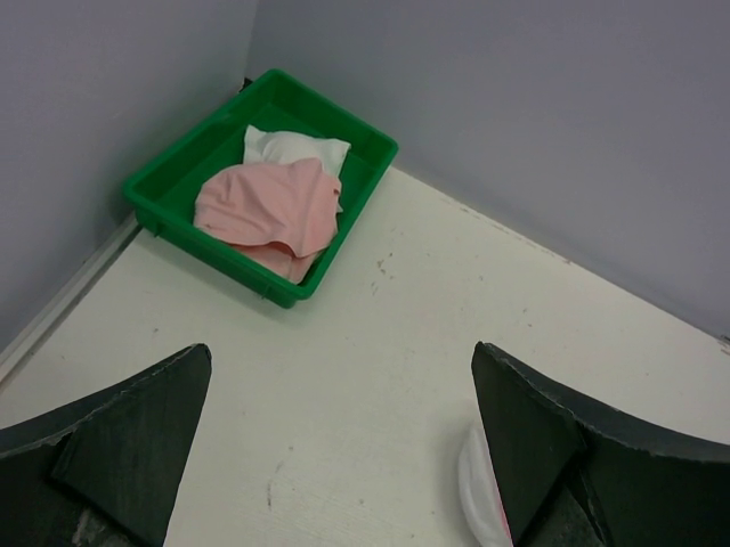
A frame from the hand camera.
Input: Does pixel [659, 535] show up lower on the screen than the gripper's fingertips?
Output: yes
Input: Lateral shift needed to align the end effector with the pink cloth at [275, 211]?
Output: 0.11 m left
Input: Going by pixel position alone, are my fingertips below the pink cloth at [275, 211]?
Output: yes
